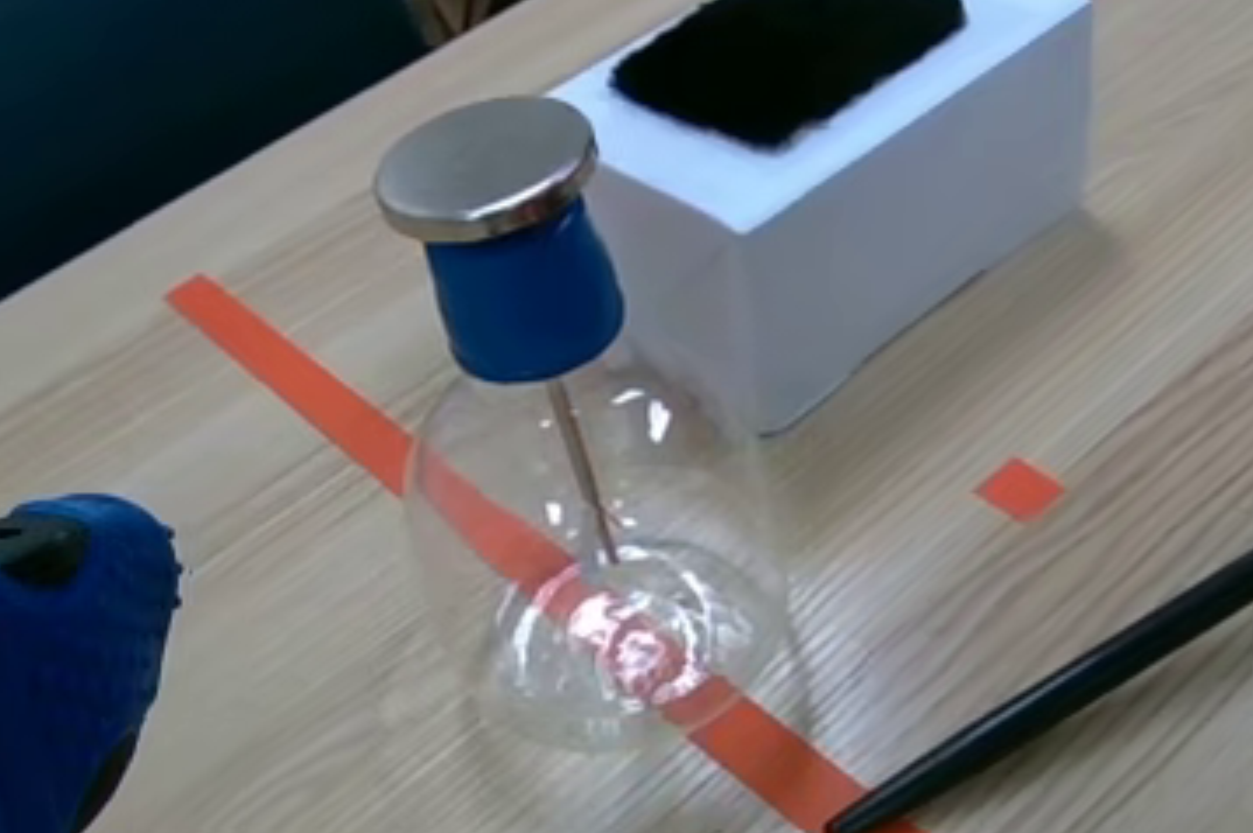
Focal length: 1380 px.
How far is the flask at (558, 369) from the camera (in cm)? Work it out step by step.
Actual size ≈ 16.2 cm
Edges: (505, 101), (634, 743)
Apparent size = √((634 − 505)² + (743 − 101)²) = 655 px
Distance from the camera = focal length × actual size / apparent size = 1380 × 16.2 / 655 = 34.1 cm
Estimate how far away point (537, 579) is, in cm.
33.2
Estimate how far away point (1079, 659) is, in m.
0.340
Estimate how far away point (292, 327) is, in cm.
52.7
